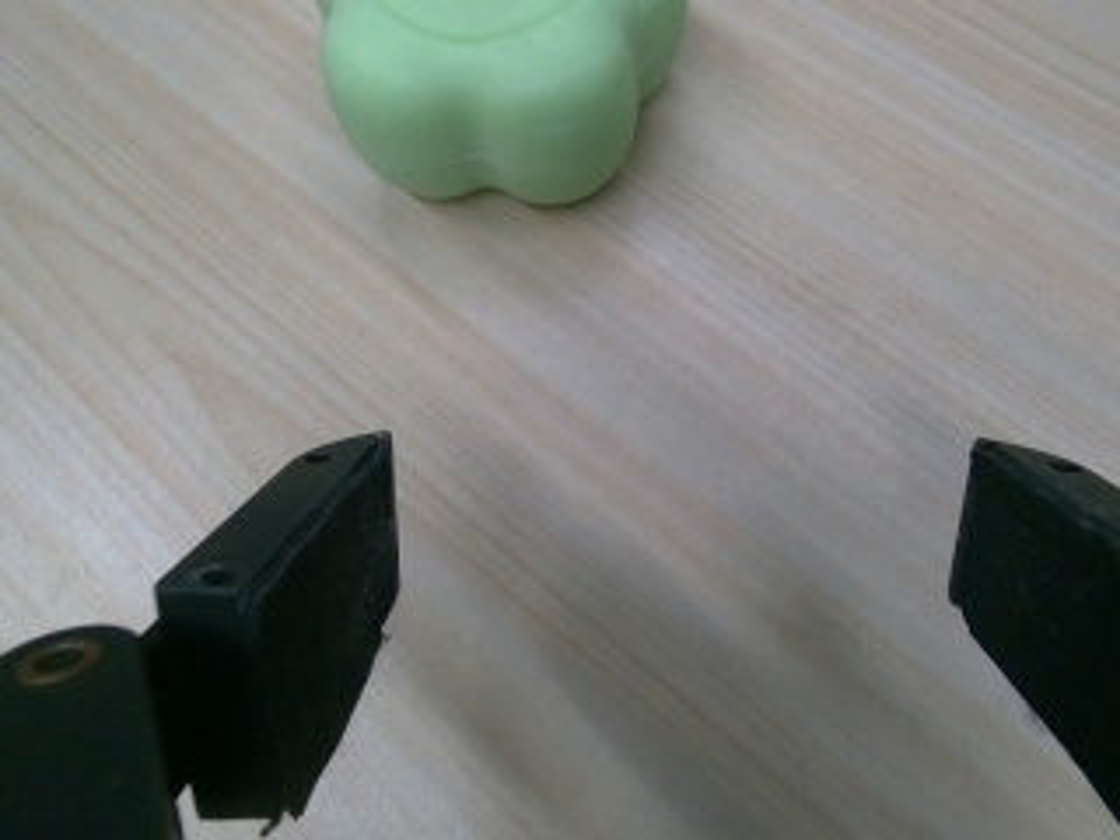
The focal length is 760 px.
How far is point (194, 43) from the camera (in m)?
0.160
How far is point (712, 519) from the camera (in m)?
0.134
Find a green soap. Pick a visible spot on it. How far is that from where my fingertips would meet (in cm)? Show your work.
Where the fingertips would meet: pixel (660, 463), depth ≈ 11.2 cm
Green soap: pixel (491, 92), depth ≈ 11.8 cm
Forward = object depth − fingertip depth = 11.8 − 11.2 = 0.6 cm
Right of the fingertips ≈ -2.6 cm
Down from the fingertips ≈ -5.7 cm
Distance = √(forward² + right² + down²) = √(0.6² + (-2.6)² + (-5.7)²) = 6.3 cm
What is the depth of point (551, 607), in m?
0.130
